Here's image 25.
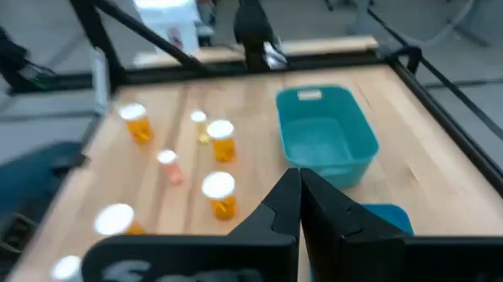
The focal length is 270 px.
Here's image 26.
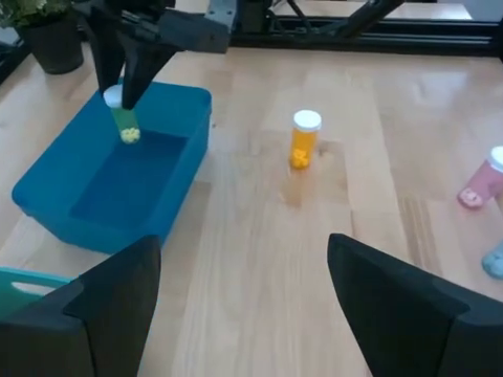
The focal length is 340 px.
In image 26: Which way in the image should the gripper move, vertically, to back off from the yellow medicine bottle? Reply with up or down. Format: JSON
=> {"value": "down"}
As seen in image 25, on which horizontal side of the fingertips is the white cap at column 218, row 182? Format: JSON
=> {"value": "left"}
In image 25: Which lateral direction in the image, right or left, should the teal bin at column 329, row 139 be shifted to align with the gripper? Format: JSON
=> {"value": "left"}
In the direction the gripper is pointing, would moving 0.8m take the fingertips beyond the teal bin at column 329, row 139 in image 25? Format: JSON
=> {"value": true}
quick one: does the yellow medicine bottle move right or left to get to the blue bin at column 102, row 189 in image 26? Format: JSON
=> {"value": "left"}
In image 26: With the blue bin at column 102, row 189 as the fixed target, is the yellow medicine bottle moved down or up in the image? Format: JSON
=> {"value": "down"}
